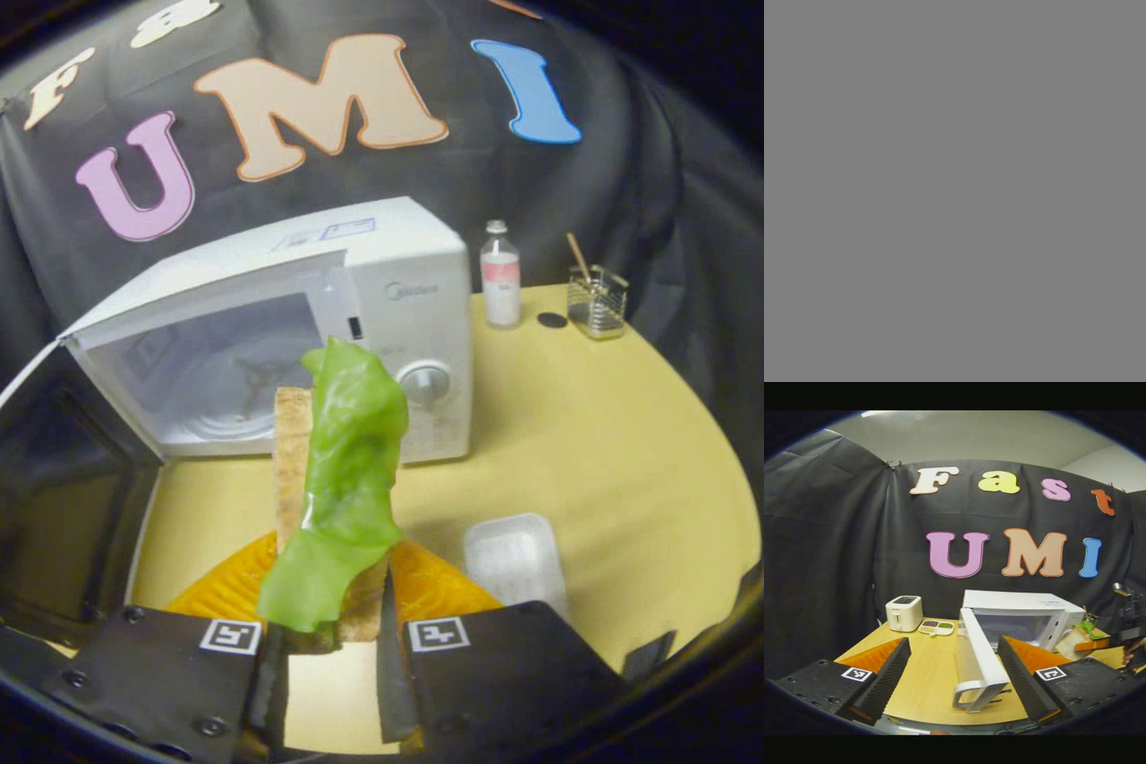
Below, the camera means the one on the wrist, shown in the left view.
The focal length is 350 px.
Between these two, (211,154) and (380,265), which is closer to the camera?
(380,265)

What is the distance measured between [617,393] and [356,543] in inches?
17.05

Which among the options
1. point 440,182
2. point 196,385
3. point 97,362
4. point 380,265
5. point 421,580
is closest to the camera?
point 421,580

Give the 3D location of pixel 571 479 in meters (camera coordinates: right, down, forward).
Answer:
(0.200, 0.109, 0.297)

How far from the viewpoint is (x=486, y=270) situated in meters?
0.469

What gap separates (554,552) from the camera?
0.752ft

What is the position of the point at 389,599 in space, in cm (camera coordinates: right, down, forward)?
(0.5, 7.5, 8.4)

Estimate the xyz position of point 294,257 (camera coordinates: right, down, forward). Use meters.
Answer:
(-0.057, -0.098, 0.213)

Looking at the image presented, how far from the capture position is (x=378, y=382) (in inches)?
4.04

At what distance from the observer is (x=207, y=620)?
5.5 cm

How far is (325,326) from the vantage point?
0.806ft

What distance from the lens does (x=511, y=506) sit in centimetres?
29.0

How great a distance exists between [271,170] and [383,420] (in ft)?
1.659

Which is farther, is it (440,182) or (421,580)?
(440,182)

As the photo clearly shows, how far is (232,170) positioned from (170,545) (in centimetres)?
59.4

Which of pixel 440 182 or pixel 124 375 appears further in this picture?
pixel 440 182

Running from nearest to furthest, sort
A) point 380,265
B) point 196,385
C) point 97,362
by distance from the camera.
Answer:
point 380,265
point 97,362
point 196,385

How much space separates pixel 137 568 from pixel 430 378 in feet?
1.265

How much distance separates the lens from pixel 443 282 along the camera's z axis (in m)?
0.203

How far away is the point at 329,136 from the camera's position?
36.7cm

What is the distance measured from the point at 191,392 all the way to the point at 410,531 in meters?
0.299

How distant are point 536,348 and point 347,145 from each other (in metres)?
0.442

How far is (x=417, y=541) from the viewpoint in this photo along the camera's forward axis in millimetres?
275
